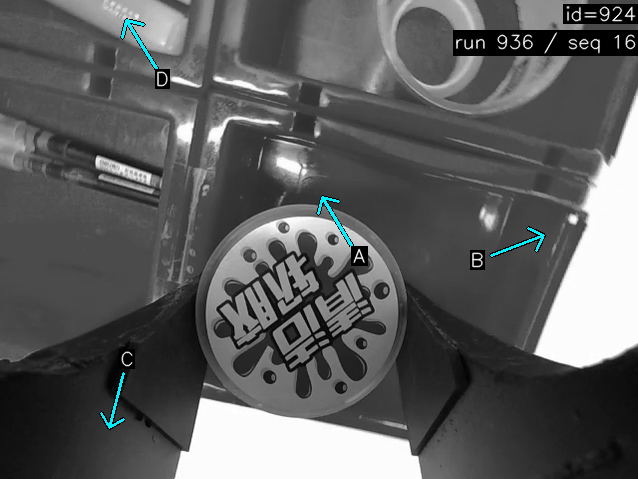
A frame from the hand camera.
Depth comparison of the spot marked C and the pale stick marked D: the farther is the pale stick marked D.
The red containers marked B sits 19.1 cm from the camera.
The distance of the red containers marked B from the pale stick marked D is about 22.5 cm.
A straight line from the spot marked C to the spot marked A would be 15.9 cm long.
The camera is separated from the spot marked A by 21.4 cm.
